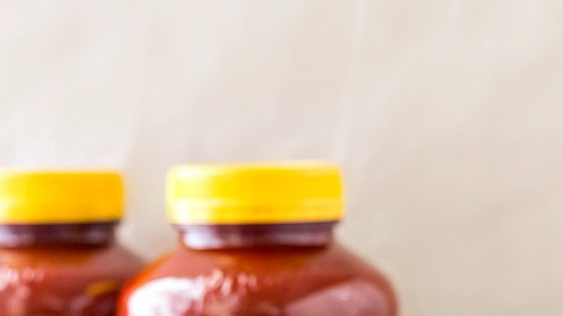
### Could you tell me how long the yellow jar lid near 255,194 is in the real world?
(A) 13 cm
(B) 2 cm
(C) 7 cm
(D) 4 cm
C

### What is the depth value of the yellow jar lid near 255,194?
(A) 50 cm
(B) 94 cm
B

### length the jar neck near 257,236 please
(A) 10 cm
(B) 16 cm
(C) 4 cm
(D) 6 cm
D

